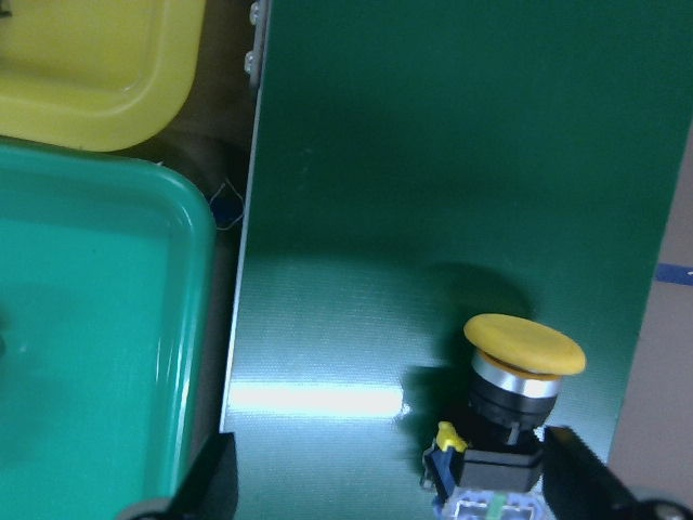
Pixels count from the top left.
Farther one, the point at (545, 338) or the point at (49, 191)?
The point at (49, 191)

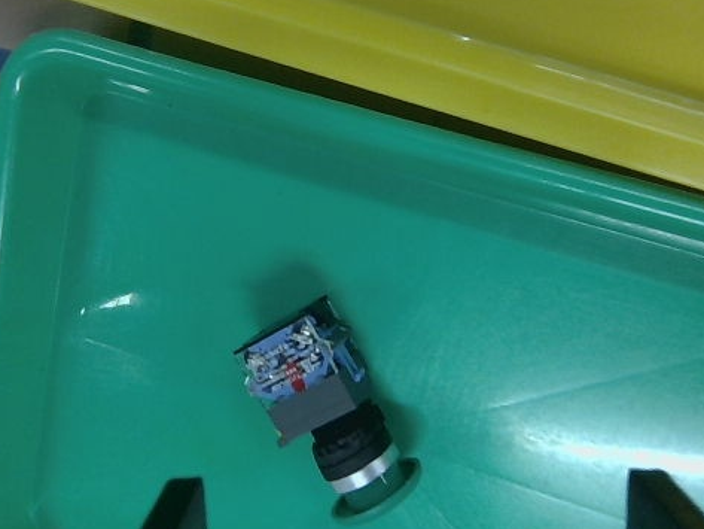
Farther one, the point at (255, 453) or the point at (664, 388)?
The point at (255, 453)

